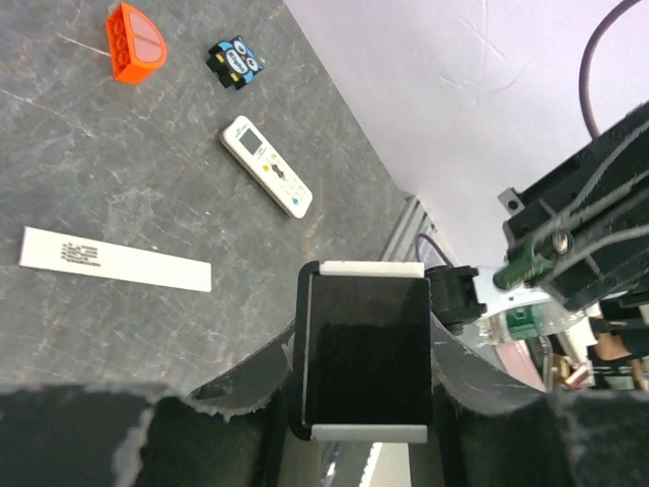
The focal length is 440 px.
Compute the depth of the spot at 390,233 in camera coordinates. Measure in mm. Answer in JSON.
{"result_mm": 733}
Compute the depth of the spot at 437,297 in camera coordinates. Measure in mm. Answer in JSON.
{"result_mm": 523}
Compute the depth of the spot at 394,186 in camera coordinates. Measure in mm. Answer in JSON.
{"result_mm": 796}
Compute the depth of the spot at 537,172 in camera coordinates. Measure in mm. Answer in JSON.
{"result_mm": 726}
Compute the depth of the spot at 511,179 in camera coordinates. Measure in mm. Answer in JSON.
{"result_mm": 751}
Compute the depth of the spot at 558,451 in camera coordinates. Measure in mm. Answer in JSON.
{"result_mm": 31}
Find the depth of the spot at 199,264. Measure in mm. Answer in JSON.
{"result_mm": 430}
